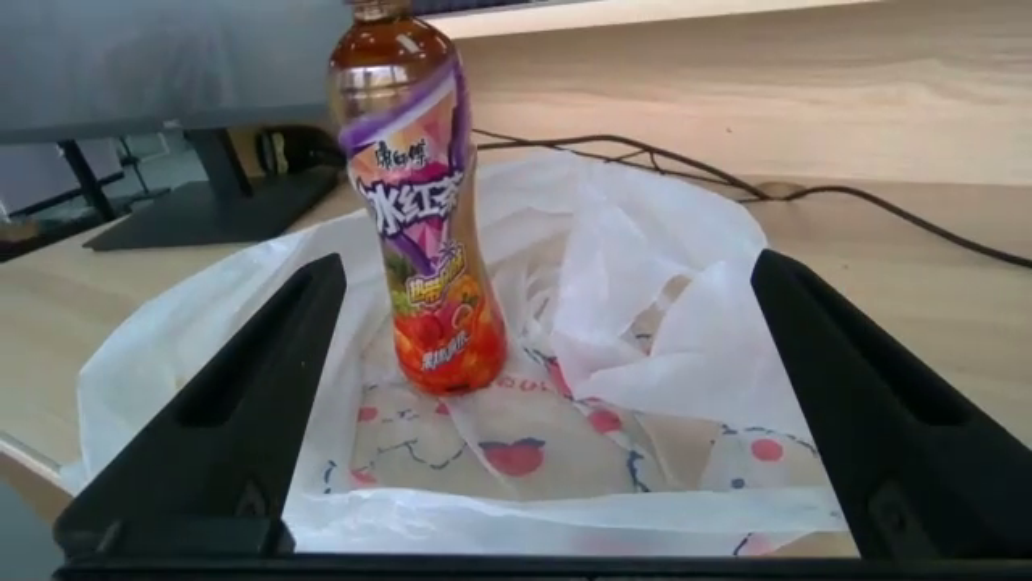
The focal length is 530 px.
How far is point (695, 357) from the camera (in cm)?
25.2
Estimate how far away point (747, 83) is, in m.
0.47
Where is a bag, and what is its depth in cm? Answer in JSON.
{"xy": [629, 451], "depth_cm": 25.1}
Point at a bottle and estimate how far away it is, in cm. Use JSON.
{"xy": [399, 97], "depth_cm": 21.4}
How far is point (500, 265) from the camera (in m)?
0.37
